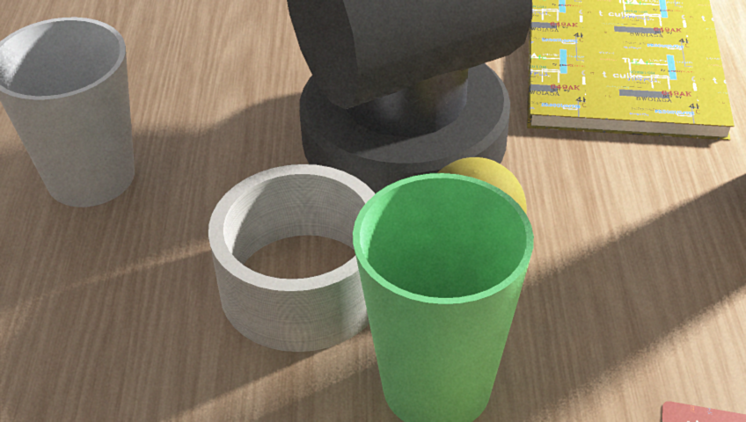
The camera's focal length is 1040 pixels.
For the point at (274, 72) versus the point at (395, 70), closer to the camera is the point at (395, 70).
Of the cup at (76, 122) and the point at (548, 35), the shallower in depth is the cup at (76, 122).
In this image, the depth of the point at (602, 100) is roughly 25.9 inches.
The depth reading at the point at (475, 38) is 21.8 inches.
